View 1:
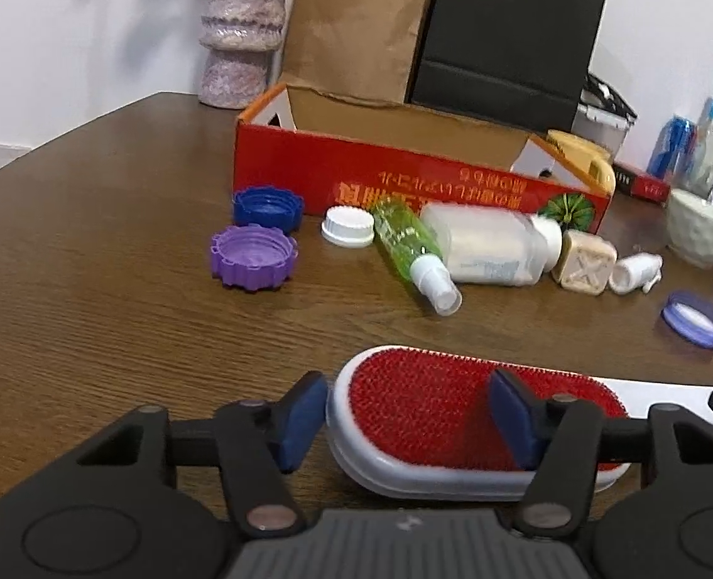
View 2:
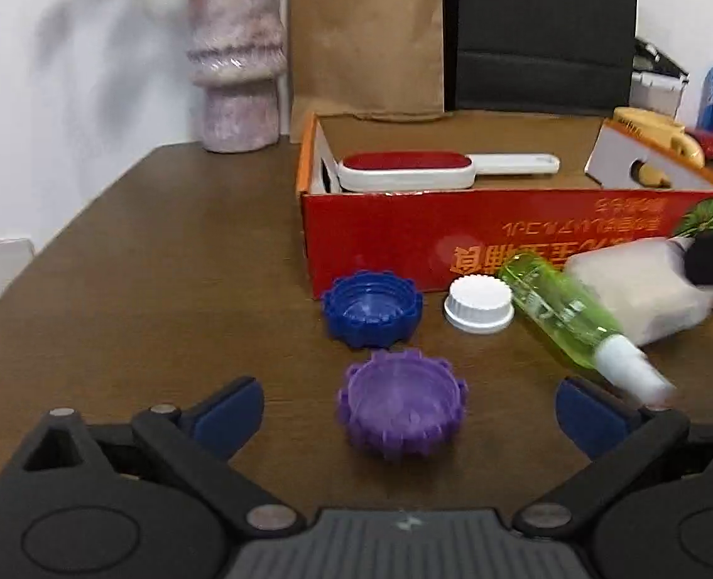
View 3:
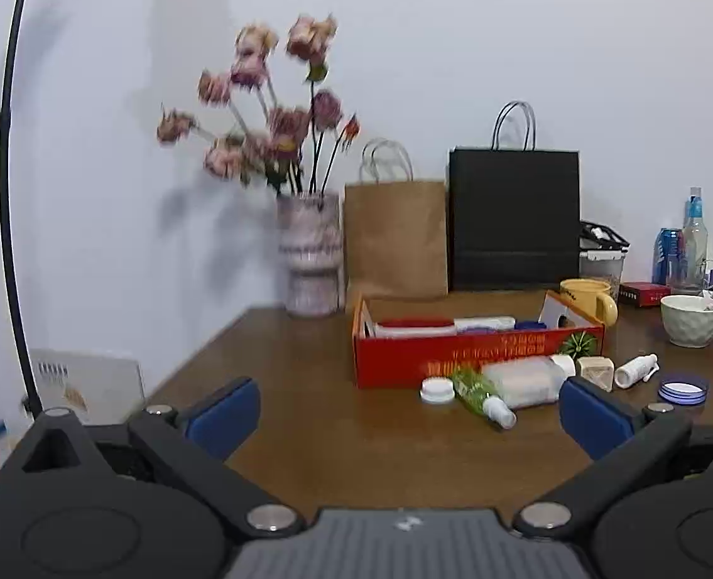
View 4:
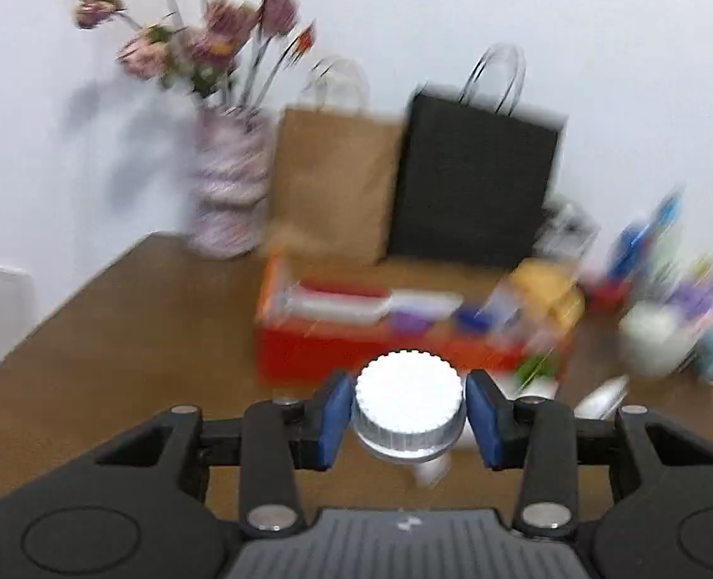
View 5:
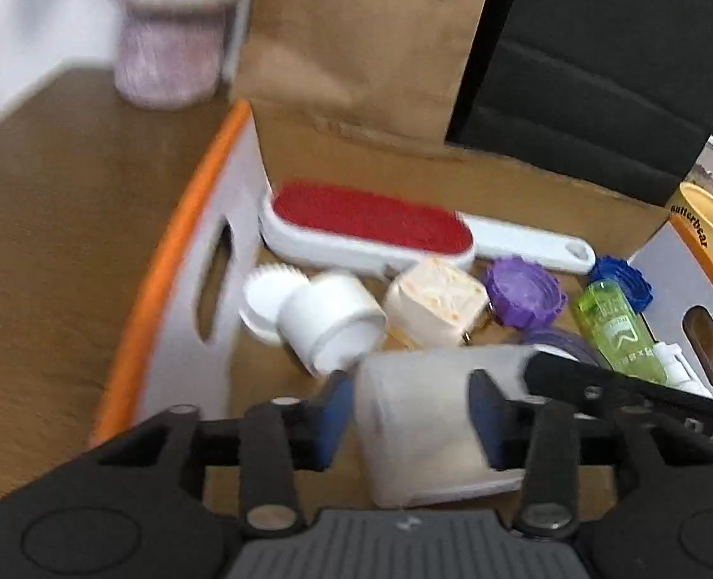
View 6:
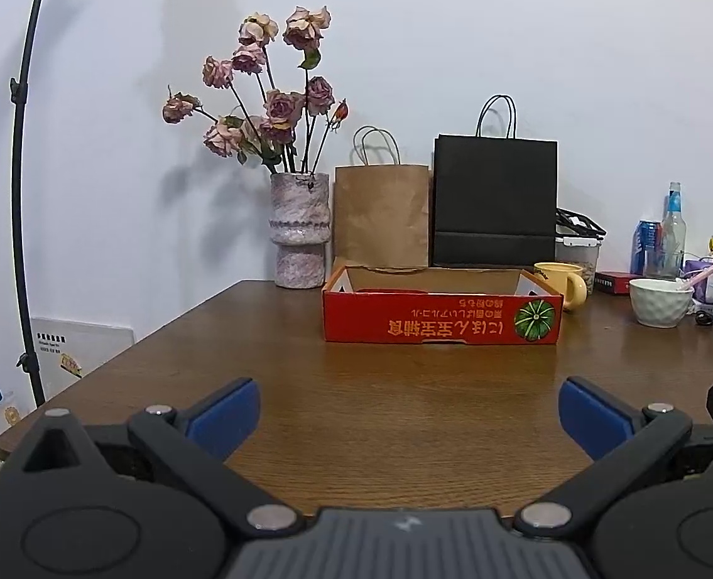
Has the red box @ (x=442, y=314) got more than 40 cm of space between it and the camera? yes
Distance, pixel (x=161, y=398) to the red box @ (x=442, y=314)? 36.3 cm
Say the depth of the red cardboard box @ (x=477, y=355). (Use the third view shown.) 55.6 cm
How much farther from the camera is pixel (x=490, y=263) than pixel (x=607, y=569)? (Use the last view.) 87.2 cm
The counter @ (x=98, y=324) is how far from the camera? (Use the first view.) 24.2 cm
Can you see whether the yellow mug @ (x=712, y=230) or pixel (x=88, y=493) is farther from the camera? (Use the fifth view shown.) the yellow mug @ (x=712, y=230)
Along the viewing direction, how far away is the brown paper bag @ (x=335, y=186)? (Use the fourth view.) 75.6 cm
